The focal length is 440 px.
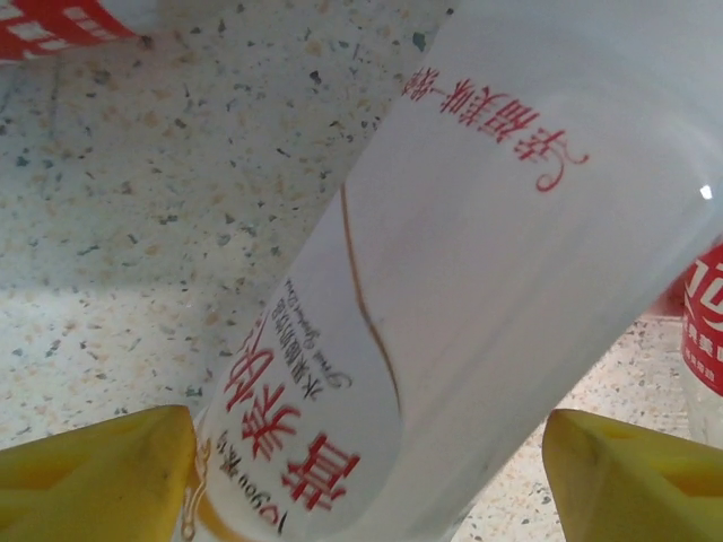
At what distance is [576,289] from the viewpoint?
0.07 metres

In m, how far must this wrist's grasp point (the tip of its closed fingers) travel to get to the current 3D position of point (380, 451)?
0.02

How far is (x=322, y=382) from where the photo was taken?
0.08 metres

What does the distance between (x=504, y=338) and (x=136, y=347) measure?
0.369 ft

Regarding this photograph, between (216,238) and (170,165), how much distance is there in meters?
0.02

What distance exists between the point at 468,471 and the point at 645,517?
1.07 inches

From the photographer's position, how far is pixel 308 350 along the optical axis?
80 millimetres

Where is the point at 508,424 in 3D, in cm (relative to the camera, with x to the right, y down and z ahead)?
(2.5, 2.6, 7.5)

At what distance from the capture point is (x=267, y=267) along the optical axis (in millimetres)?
128

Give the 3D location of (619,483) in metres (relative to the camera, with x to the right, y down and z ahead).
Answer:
(0.039, 0.032, 0.066)

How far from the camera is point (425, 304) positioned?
2.74 inches

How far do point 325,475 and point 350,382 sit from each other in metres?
0.02

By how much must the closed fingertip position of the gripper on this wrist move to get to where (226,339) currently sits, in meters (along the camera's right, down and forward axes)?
(-0.043, -0.013, 0.042)

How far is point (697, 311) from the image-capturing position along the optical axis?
0.391 ft

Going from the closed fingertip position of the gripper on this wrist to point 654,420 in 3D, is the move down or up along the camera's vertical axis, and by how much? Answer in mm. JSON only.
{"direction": "down", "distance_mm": 22}

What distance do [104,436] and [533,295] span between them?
0.247 ft

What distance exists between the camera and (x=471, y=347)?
69mm

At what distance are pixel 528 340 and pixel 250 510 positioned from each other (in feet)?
0.20

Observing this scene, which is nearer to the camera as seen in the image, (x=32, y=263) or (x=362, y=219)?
(x=362, y=219)

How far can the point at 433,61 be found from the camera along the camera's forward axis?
8.0 cm

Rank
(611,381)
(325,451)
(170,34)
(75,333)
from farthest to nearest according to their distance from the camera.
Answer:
1. (611,381)
2. (75,333)
3. (170,34)
4. (325,451)

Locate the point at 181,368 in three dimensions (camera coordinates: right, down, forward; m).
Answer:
(-0.056, 0.031, 0.137)

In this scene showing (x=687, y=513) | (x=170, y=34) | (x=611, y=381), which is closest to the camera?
(x=687, y=513)

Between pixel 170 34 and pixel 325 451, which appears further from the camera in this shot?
pixel 170 34

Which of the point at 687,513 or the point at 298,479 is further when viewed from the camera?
the point at 298,479

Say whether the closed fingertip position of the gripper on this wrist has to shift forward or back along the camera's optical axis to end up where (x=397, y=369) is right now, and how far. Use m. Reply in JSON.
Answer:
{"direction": "back", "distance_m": 0.021}

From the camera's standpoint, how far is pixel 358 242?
7.9cm
